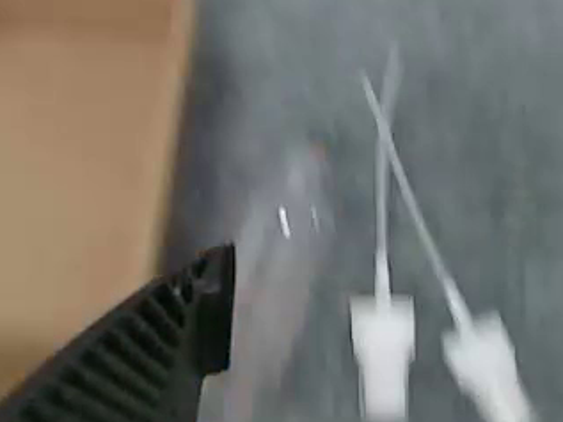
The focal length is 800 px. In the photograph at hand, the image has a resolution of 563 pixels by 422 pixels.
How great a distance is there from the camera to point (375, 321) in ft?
1.06

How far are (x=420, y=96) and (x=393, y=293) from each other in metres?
0.09

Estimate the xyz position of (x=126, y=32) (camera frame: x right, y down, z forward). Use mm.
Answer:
(-70, -80, 359)

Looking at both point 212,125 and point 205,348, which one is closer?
point 205,348

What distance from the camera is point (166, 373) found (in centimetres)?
10.3

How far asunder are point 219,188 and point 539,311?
14.0 cm

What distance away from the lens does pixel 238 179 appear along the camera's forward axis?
34.0cm

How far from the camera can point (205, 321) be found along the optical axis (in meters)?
0.12

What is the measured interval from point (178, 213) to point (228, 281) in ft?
0.71

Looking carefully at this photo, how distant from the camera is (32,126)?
350 millimetres

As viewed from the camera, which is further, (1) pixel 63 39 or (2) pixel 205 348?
(1) pixel 63 39

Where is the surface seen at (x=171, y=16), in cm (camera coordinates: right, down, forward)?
(-4.8, -8.4, 34.2)

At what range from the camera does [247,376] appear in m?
0.32

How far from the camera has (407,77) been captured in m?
0.36

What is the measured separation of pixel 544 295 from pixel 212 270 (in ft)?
0.78

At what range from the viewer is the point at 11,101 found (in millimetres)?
352

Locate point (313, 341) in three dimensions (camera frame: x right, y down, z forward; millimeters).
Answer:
(13, 51, 321)

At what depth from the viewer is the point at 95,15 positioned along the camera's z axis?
0.35 meters

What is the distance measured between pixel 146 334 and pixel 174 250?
0.22 metres

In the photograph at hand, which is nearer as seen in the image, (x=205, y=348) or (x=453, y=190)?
(x=205, y=348)

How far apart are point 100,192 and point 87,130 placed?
0.095 feet
